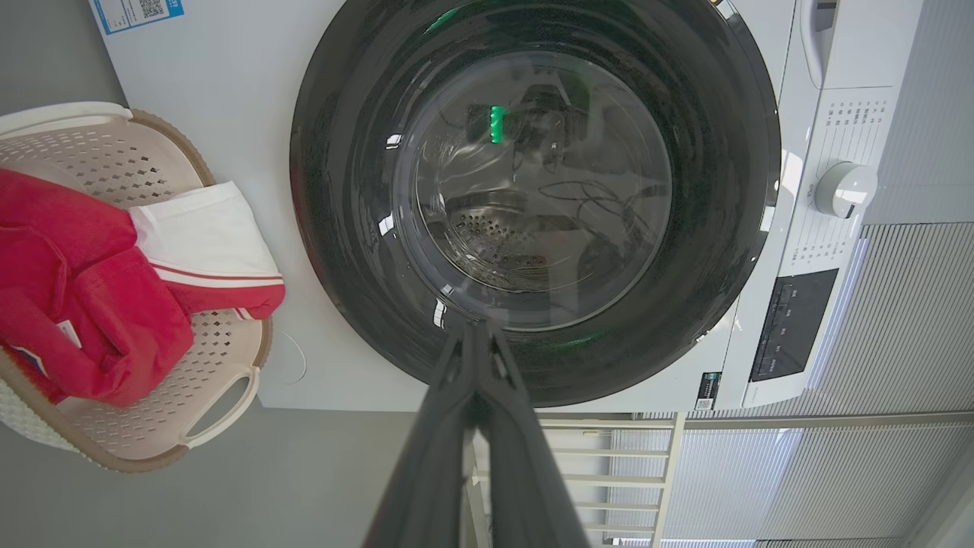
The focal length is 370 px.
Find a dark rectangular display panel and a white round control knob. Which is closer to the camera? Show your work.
Dark rectangular display panel: pixel (792, 323), depth ≈ 39.4 cm
White round control knob: pixel (845, 189), depth ≈ 32.0 cm
Compare the depths: 32.0 < 39.4
Closer to the camera: white round control knob
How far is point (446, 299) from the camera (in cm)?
44.9
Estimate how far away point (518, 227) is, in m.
0.41
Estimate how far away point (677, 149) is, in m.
0.34
